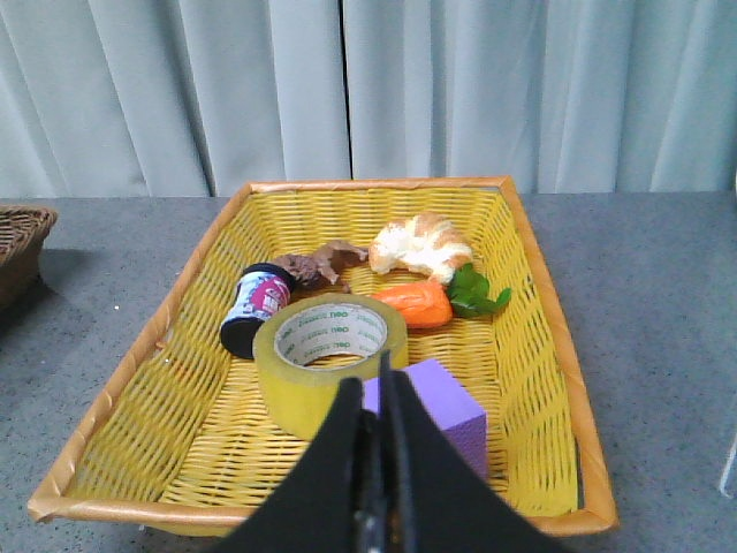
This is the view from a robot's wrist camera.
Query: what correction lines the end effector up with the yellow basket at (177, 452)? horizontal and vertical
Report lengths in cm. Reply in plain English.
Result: You'd go 12.6cm to the left and 17.4cm down.
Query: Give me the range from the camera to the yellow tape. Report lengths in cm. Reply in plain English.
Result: Roughly 44.7cm from the viewpoint.
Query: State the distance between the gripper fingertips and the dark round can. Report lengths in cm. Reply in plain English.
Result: About 36.6cm.
